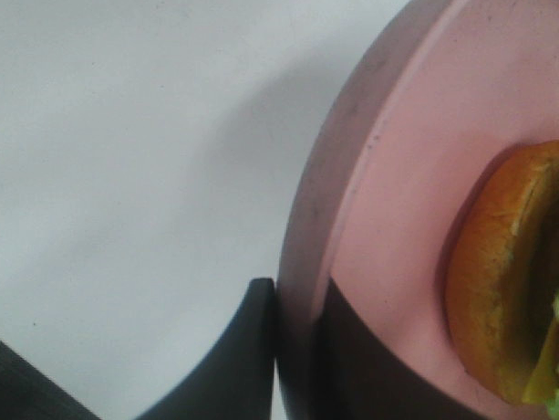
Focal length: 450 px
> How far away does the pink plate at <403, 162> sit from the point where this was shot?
Approximately 141 millimetres.
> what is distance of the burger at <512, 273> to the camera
Approximately 155 millimetres.
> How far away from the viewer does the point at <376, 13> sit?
Approximately 322 millimetres.
